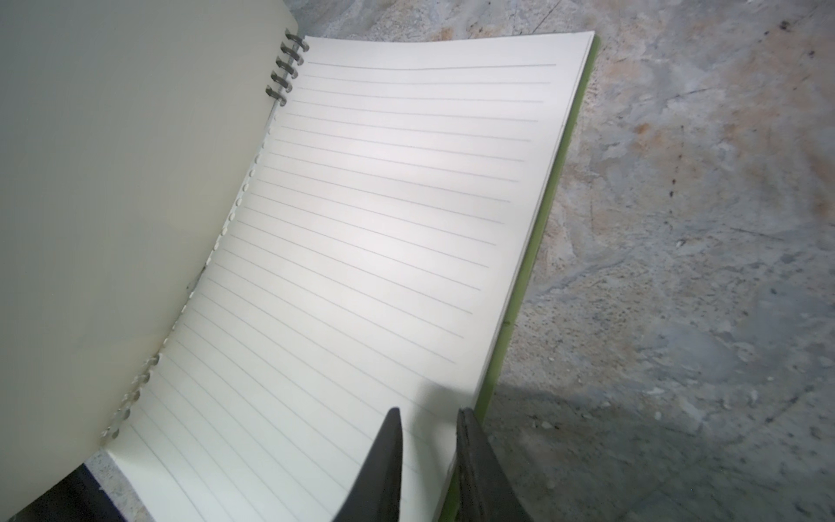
How far off is the beige notebook from the hand's fingertips?
~5.8 cm
